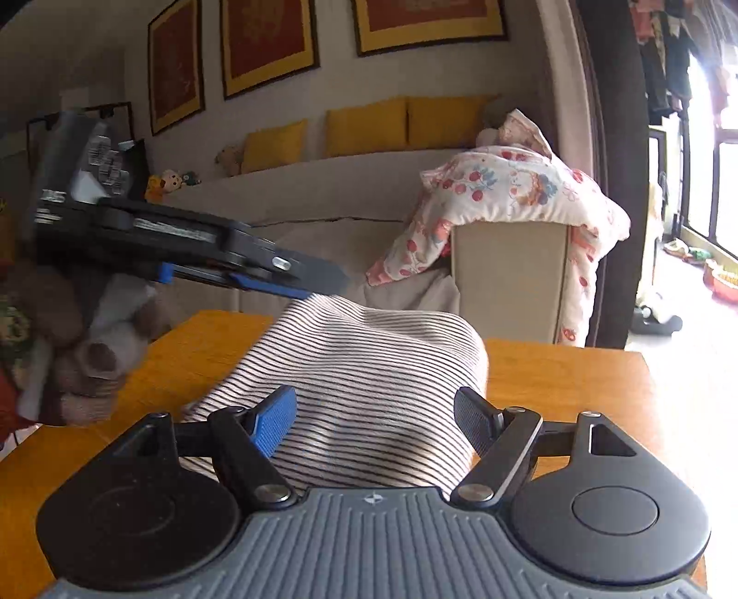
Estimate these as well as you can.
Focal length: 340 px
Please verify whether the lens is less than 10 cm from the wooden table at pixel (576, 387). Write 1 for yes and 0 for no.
0
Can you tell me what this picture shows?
A black gripper faces a striped cloth item on a table, with another gripper held in a gloved hand at the left and a sofa behind.
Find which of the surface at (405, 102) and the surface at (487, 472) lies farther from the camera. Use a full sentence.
Comparing how far the surface at (405, 102) and the surface at (487, 472) are from the camera, the farther is the surface at (405, 102).
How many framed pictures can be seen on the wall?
Three framed pictures
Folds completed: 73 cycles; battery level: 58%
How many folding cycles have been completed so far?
So far, 73 cycles have been completed.
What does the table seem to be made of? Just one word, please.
Wood
